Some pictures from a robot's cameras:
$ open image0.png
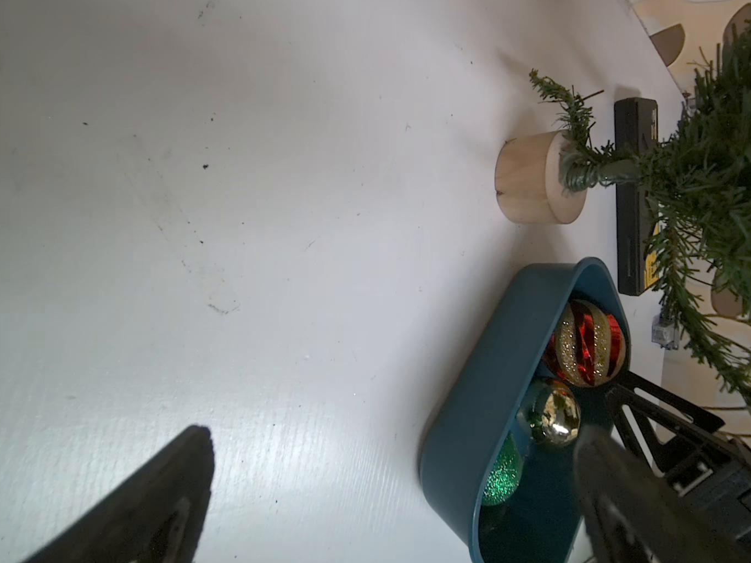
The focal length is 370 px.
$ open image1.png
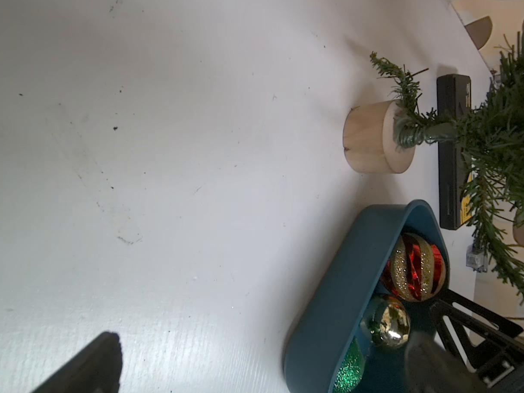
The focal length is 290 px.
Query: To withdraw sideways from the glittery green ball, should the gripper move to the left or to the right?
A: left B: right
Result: A
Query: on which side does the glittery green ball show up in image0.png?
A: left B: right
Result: B
